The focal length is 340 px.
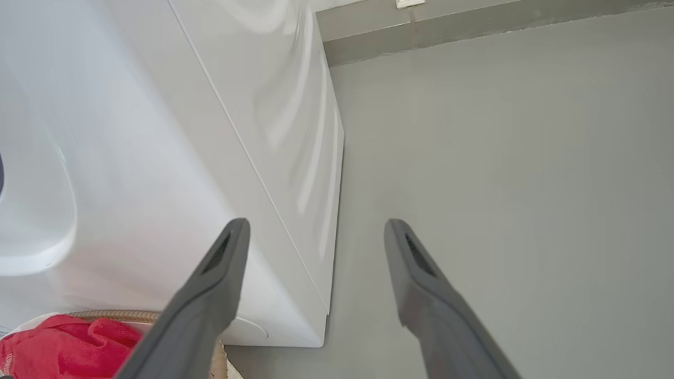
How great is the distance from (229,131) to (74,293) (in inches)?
11.18

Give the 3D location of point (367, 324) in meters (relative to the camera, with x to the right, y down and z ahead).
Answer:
(0.038, 0.175, 0.438)

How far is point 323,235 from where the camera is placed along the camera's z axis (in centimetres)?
45.8

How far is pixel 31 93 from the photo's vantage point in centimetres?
15.9

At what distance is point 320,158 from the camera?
0.488 meters

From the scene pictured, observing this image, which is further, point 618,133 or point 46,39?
point 618,133

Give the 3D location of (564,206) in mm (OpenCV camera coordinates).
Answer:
(322, 24, 505)

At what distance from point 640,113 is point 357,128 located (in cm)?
49.1

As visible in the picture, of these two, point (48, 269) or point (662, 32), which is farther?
point (662, 32)

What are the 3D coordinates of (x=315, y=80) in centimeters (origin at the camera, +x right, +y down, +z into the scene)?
(-3.4, -16.3, 50.6)

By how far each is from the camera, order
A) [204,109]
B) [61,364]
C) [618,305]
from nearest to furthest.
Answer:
[204,109], [61,364], [618,305]

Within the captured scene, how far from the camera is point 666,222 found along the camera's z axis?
454 mm

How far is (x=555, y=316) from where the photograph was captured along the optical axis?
1.316 feet

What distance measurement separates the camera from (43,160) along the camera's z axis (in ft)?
0.706

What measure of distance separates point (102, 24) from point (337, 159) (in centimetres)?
49.9

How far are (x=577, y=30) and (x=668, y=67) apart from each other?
0.746 ft

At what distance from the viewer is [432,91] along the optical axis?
790 millimetres

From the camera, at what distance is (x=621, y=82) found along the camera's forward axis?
2.203ft

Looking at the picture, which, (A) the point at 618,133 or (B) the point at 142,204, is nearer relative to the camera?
(B) the point at 142,204

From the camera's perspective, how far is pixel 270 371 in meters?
0.415

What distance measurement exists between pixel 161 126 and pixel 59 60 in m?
0.053

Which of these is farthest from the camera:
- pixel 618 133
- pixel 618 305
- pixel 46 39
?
pixel 618 133

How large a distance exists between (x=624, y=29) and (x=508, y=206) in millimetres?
615
